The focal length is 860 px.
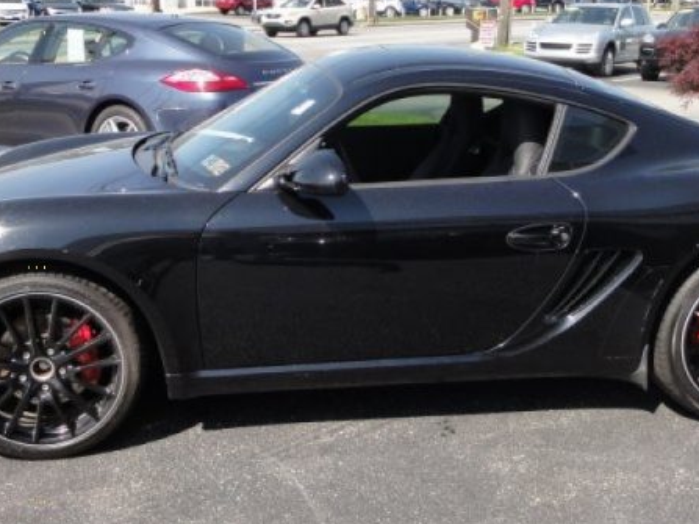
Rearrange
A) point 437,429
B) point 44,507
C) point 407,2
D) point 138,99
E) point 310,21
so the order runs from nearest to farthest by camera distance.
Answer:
point 44,507
point 437,429
point 138,99
point 310,21
point 407,2

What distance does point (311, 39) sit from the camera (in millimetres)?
35097

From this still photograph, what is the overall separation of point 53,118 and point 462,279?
17.9 feet

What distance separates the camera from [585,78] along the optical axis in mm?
3620

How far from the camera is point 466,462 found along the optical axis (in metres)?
3.24

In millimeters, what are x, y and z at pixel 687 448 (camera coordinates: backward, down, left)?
(-3374, 705, -1290)

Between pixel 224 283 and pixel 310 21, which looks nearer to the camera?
pixel 224 283

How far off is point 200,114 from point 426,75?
4079 mm

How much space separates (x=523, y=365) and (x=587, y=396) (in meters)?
0.56

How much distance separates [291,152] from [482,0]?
66.9 m

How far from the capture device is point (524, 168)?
11.1ft

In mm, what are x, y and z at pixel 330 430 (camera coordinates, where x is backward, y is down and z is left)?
(-3441, 656, 74)

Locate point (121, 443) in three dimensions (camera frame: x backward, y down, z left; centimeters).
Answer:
(-333, 68, 87)

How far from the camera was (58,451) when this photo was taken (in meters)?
3.20

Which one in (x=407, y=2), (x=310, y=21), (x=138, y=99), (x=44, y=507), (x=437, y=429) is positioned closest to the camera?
(x=44, y=507)

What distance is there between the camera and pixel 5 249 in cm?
300

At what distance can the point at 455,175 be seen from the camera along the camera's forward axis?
3.64m

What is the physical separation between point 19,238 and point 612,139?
2273 mm

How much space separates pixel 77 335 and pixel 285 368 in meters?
0.76

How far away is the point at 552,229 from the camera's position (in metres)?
3.22

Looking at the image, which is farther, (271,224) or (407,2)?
(407,2)

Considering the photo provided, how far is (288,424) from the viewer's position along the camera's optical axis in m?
3.48
